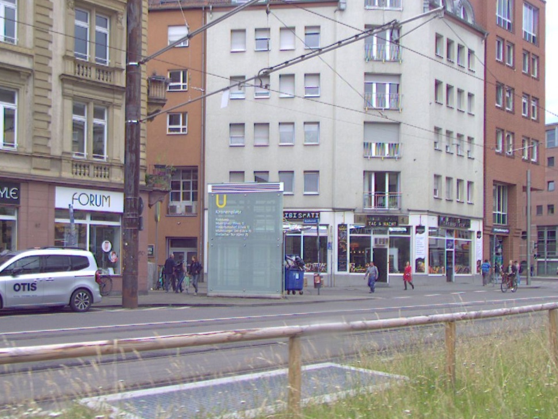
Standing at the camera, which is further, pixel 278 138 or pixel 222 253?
pixel 278 138

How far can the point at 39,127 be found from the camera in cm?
1949

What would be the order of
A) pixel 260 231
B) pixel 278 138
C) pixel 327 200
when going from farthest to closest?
pixel 278 138 → pixel 327 200 → pixel 260 231

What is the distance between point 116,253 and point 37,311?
26.0ft

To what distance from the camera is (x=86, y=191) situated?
20.7 metres

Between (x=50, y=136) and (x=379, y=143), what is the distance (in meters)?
23.1

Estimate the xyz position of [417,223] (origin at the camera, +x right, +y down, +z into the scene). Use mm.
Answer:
(8417, 904, 37472)

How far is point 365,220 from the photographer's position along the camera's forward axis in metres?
36.4

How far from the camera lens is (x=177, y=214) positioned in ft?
119

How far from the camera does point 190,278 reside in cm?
2360

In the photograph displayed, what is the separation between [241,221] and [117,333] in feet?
43.2

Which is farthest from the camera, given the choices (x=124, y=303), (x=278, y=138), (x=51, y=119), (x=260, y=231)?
(x=278, y=138)

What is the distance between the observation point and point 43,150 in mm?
19503

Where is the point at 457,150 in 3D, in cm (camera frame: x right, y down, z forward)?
(1193, -381, 4189)

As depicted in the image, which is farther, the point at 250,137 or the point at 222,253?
the point at 250,137

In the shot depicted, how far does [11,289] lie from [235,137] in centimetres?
2450

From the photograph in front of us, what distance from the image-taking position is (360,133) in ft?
122

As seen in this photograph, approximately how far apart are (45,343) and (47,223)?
11.9 m

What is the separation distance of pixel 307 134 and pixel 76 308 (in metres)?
24.6

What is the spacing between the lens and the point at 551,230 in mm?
85649

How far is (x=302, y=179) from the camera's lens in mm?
37195

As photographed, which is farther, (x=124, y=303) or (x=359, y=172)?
(x=359, y=172)

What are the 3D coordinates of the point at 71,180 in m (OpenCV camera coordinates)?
(-7.71, -1.06, 20.21)
